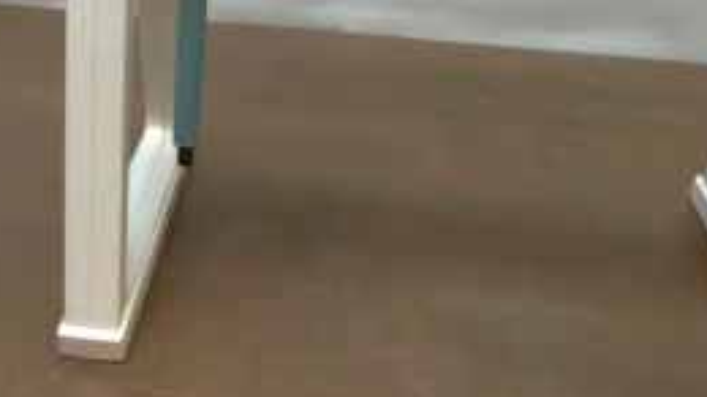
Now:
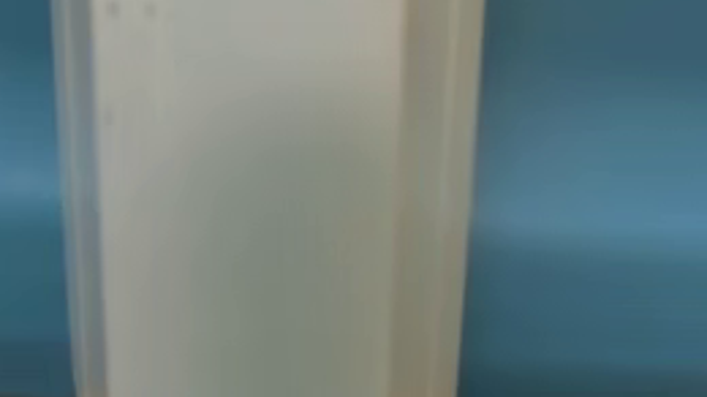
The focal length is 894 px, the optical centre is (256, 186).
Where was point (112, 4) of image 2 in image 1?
out of view
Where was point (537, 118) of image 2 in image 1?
out of view
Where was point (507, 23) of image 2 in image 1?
out of view
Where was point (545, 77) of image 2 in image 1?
out of view
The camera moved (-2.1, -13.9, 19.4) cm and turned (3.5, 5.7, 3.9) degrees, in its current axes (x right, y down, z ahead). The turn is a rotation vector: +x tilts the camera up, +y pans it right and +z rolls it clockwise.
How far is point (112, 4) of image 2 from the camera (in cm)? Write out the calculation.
Same point in image 1: out of view, so can't triangulate
Estimated depth ≈ 5.4 cm
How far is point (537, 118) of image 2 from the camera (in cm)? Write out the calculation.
Same point in image 1: out of view, so can't triangulate
Estimated depth ≈ 7.7 cm
